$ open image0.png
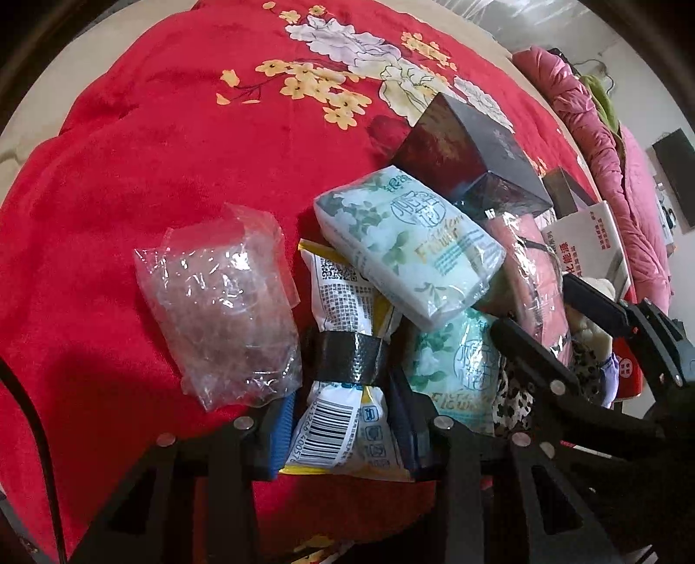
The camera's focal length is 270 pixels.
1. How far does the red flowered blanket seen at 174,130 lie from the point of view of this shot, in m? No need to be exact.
~0.10 meters
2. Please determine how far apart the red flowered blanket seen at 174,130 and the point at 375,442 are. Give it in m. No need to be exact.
~0.19 meters
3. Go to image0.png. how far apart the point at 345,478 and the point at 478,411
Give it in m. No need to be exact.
~0.07 meters
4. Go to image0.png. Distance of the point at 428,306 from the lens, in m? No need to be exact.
~0.09 meters
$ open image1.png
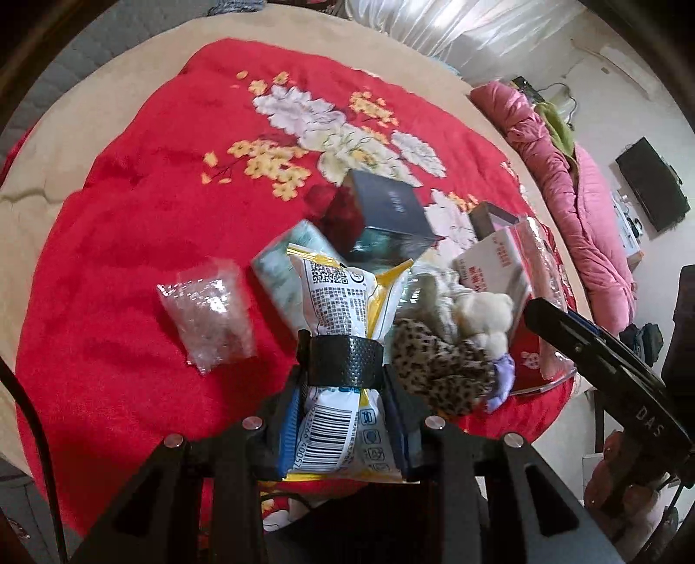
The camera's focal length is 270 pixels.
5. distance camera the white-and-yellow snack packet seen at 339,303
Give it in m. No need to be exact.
~0.10 meters
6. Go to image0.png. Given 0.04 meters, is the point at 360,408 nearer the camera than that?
no
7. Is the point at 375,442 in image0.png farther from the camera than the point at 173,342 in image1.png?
no
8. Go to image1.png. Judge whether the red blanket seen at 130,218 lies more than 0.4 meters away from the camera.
no
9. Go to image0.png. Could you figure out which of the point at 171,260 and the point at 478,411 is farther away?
the point at 478,411
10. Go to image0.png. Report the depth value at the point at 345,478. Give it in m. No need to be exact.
~0.11 meters
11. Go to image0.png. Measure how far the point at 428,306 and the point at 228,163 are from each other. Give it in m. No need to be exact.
~0.12 meters
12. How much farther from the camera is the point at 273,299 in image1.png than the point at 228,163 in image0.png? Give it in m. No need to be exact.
0.07 meters
